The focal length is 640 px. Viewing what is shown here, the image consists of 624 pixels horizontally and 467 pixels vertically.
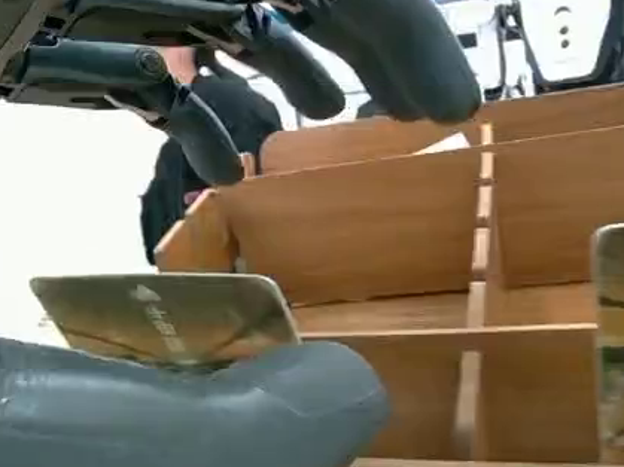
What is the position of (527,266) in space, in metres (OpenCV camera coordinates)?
(0.089, 0.014, 0.261)

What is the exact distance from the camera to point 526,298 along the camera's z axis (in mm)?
255

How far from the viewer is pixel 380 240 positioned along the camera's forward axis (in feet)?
0.89

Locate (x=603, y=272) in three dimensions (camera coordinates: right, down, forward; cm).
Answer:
(4.7, 0.6, 10.1)

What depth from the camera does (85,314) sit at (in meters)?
0.13

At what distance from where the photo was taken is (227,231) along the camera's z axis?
0.936ft

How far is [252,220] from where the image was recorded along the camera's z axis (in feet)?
0.93

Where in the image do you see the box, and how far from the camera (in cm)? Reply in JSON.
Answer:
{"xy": [575, 243], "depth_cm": 25.3}

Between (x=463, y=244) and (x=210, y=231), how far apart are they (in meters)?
0.11

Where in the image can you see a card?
(164, 317)

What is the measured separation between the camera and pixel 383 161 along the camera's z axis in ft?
0.86

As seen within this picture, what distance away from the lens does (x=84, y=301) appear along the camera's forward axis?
129 mm

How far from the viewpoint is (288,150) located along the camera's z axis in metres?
0.31
